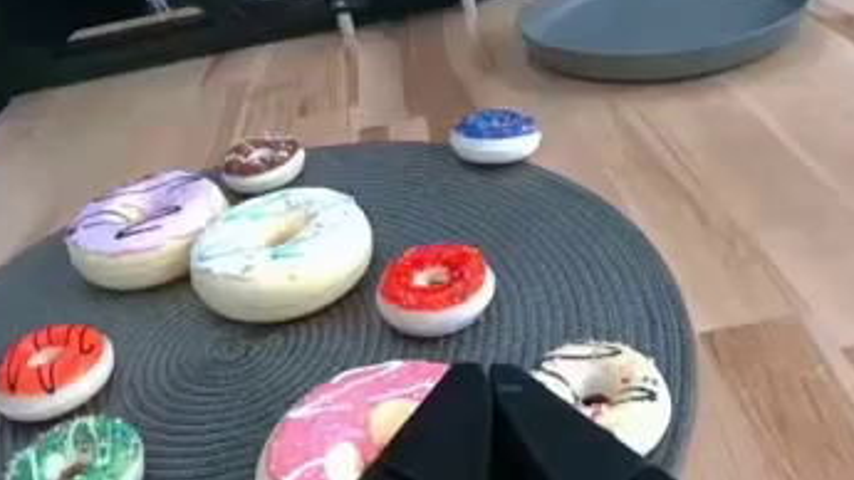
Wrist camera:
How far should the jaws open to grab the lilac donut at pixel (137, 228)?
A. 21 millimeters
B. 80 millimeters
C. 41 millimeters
B.
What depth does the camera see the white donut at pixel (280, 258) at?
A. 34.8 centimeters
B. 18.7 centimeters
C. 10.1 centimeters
A.
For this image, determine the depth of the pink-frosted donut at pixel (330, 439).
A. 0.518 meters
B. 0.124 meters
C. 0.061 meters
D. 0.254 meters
D.
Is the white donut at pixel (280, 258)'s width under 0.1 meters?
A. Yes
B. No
A.
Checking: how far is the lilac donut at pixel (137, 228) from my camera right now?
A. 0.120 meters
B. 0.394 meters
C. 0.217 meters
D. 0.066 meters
B.
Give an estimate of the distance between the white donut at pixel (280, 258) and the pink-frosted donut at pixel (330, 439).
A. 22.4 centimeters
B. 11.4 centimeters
B.
